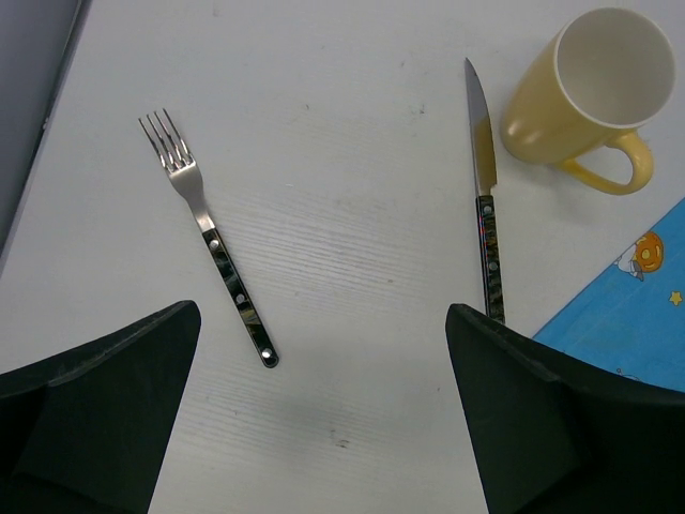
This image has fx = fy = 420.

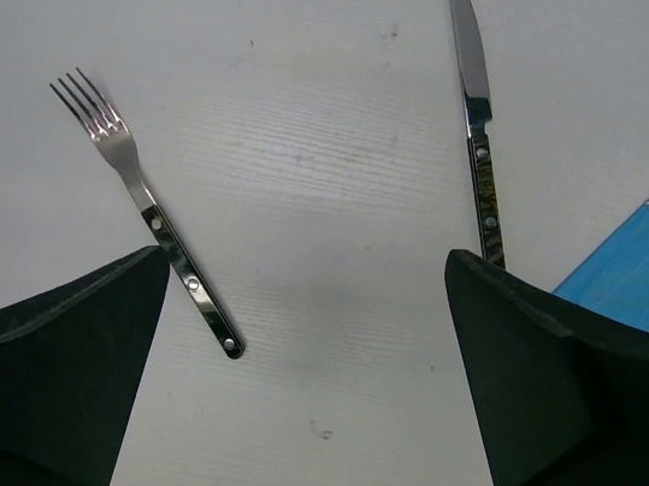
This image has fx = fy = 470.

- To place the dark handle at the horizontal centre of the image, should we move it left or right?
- left
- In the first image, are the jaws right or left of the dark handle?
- right
